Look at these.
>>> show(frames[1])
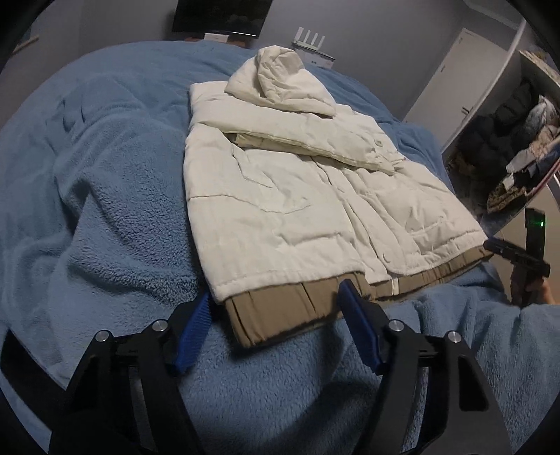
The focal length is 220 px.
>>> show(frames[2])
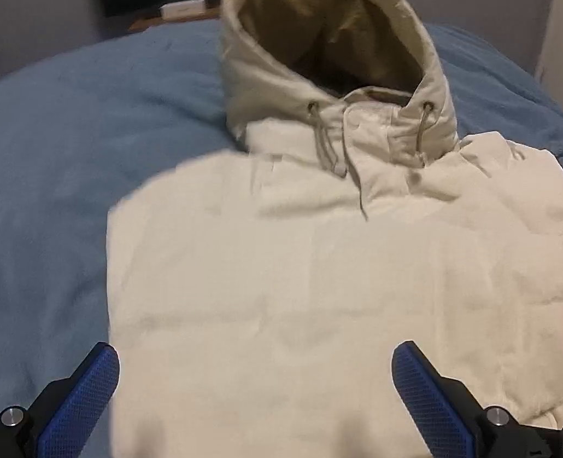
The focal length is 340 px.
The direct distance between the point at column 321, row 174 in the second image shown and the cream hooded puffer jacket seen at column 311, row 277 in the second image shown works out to 14 cm.
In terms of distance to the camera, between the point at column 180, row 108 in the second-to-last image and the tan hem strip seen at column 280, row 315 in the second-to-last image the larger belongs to the point at column 180, row 108 in the second-to-last image.
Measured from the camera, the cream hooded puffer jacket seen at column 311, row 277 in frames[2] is 22 cm away.
